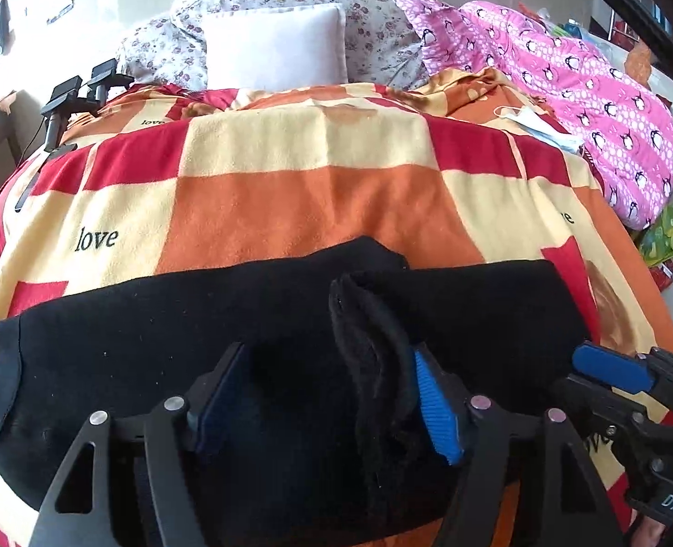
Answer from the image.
The camera sees the white pillow at pixel (273, 49) at a depth of 53.5 cm.
Of the face mask at pixel (539, 128) and point (334, 263), the one sitting further away is the face mask at pixel (539, 128).
From the viewpoint of this photo, point (405, 404) is 9.6 cm away.
In camera coordinates, point (165, 351) has a depth of 11.4 cm.
In camera coordinates, point (120, 403) has a depth of 9.4 cm.
For point (325, 452) versus point (451, 209), closer to the camera is point (325, 452).
